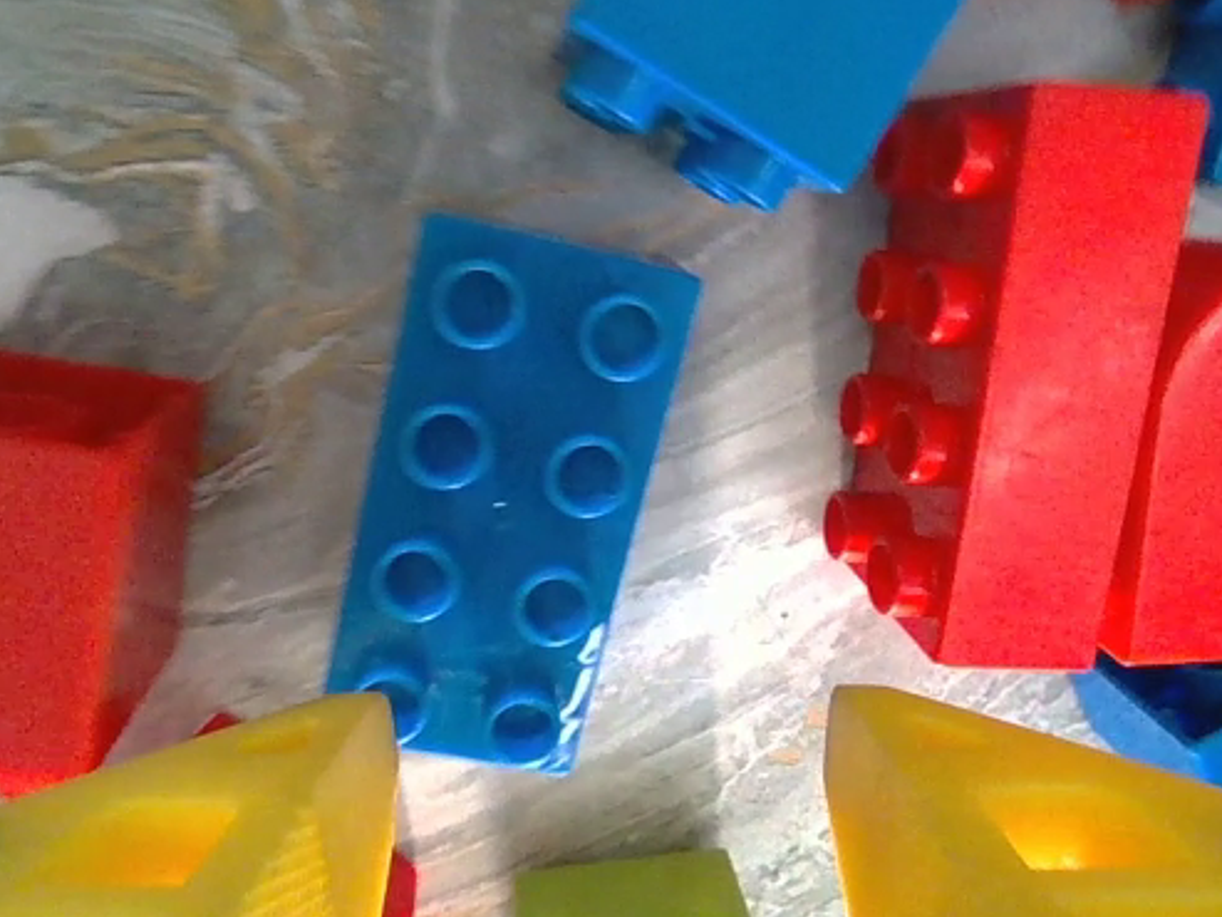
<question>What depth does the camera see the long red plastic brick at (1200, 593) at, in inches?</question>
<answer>4.3 in.</answer>
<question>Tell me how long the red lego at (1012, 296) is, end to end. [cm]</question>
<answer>6.2 cm.</answer>
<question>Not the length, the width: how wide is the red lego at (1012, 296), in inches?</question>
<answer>1.3 in.</answer>
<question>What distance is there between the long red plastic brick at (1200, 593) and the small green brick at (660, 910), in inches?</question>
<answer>3.1 in.</answer>
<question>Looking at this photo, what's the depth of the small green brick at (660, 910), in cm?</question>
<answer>13.1 cm.</answer>
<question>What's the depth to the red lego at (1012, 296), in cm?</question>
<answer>10.0 cm.</answer>
